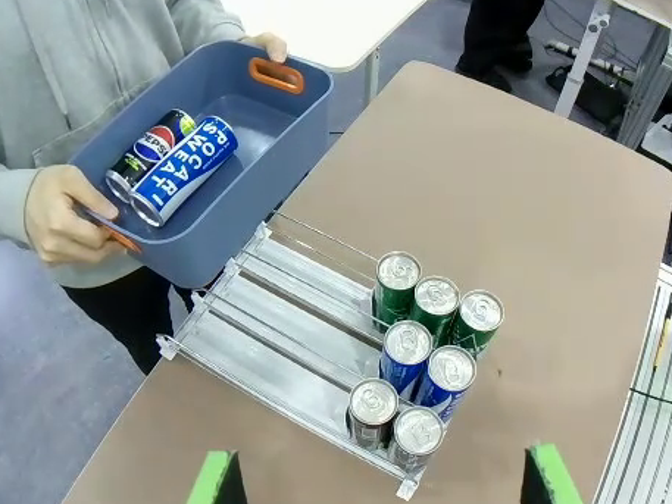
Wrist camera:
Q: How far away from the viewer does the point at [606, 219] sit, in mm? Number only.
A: 828
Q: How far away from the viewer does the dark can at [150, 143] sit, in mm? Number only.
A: 566
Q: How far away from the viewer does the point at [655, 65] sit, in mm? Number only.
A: 1819
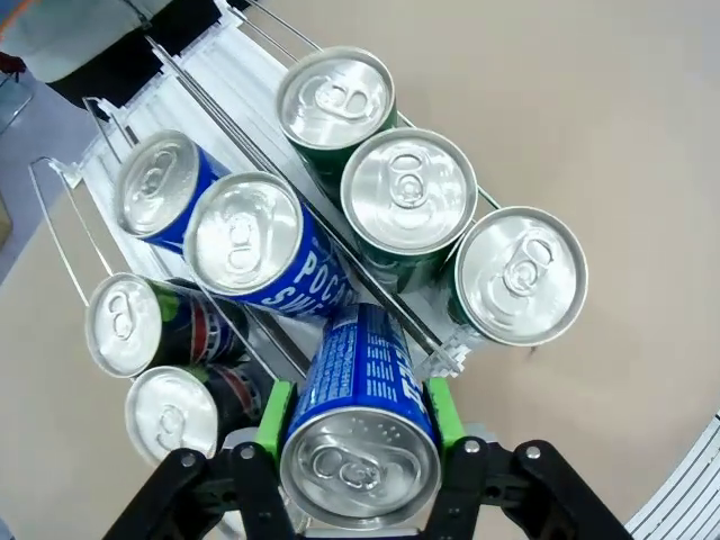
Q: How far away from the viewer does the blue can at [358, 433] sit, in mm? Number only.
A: 107
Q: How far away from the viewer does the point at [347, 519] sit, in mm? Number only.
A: 112
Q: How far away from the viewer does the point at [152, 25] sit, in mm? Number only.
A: 346
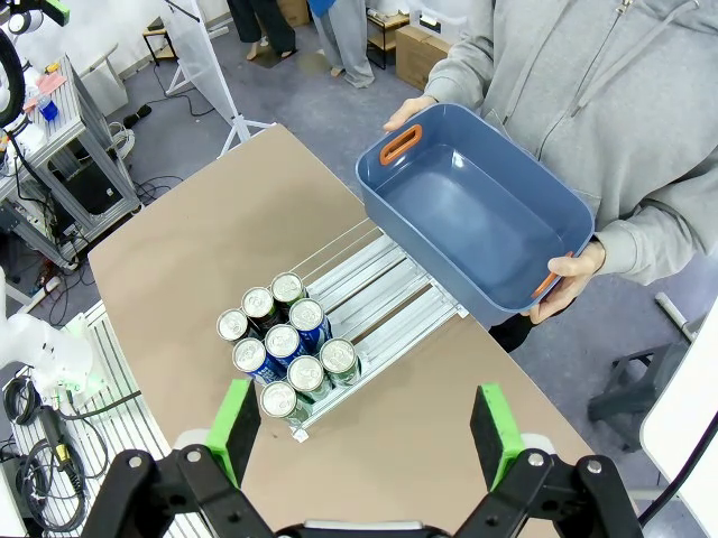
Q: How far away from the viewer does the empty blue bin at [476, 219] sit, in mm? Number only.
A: 572
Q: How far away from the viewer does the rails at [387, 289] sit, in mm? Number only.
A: 750
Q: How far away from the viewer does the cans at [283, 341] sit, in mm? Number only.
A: 577
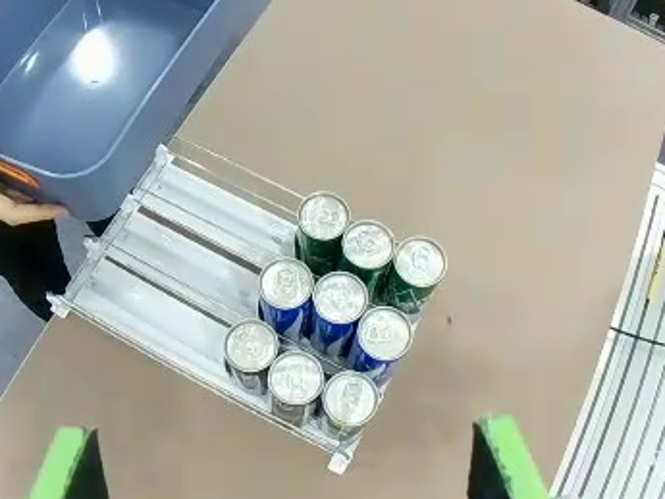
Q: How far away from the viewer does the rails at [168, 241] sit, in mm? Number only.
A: 802
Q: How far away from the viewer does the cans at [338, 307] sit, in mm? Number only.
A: 640
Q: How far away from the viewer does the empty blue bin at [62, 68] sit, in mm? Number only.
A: 649
